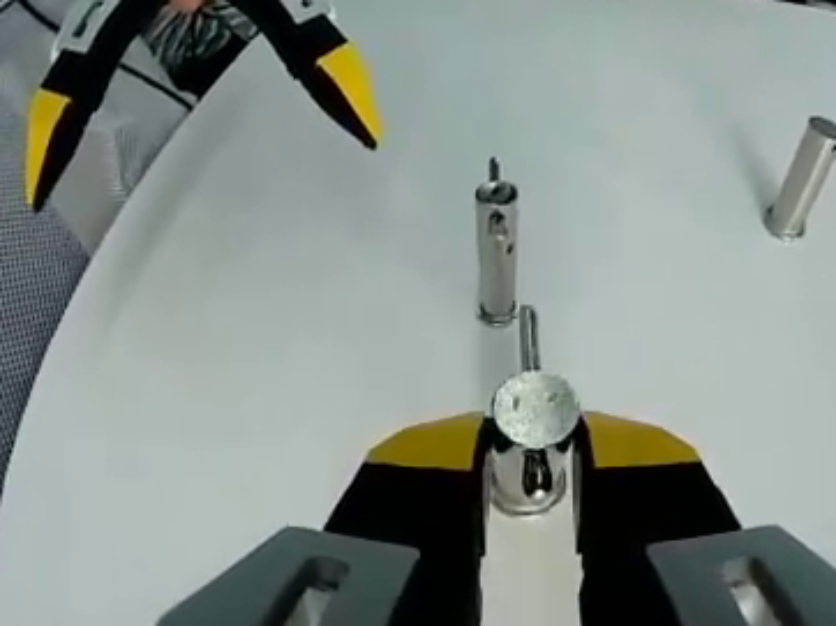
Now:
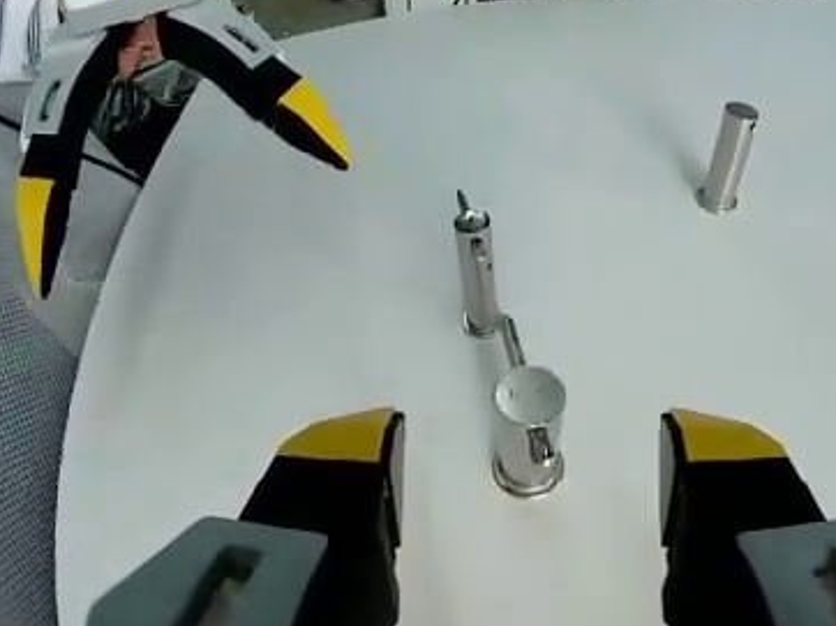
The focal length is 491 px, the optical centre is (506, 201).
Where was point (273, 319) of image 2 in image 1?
[282, 268]
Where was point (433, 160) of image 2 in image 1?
[487, 131]
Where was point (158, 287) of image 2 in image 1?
[178, 215]
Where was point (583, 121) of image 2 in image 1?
[655, 116]
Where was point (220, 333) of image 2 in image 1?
[226, 272]
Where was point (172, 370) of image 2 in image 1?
[169, 300]
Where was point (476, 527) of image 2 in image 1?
hidden
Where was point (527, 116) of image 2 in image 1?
[597, 101]
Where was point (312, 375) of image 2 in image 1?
[305, 333]
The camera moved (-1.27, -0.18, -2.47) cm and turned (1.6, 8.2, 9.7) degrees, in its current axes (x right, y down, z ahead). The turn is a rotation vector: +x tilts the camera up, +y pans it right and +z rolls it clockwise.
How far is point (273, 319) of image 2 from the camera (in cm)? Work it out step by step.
Match in image 1: (282, 268)
Lens distortion: too large to triangulate
Depth ≈ 22.4 cm
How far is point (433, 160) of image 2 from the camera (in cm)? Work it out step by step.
Match in image 1: (487, 131)
Lens distortion: small
With the camera's turn undone = (487, 131) rotated by (-1.6, -8.2, -9.7) degrees = (406, 154)
Disparity in x = 406 - 433 = -27 px
Pixels from centre = 406 - 506 = -100 px
Depth = (focal length × move right - pixels from centre × move ahead) / disparity = (491 × (-1.27) - (-100) × (-2.47)) / (-27) = (-623.57 - 247) / (-27) = -870.57 / (-27) = 32.2 cm
